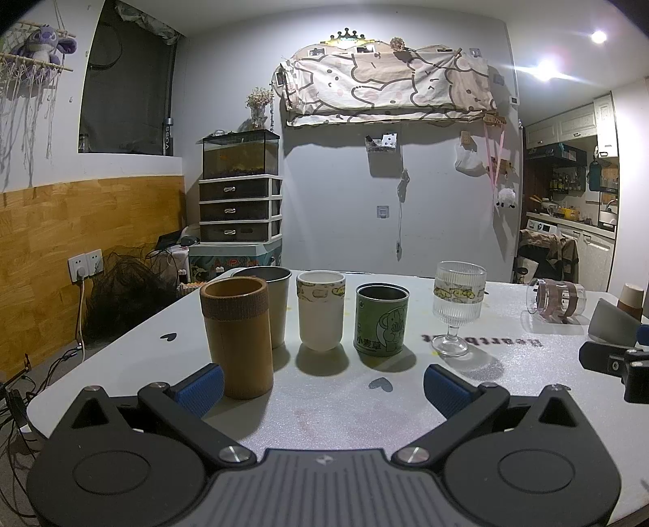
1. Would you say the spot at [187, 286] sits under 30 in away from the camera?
nope
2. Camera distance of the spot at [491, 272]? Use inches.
The camera is 49.4 in from the spot at [491, 272].
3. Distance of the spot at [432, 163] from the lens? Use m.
Its depth is about 1.162 m.
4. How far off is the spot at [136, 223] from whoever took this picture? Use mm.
Approximately 1082 mm.
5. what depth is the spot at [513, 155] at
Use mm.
Around 1056 mm.
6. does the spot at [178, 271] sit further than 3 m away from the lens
nope
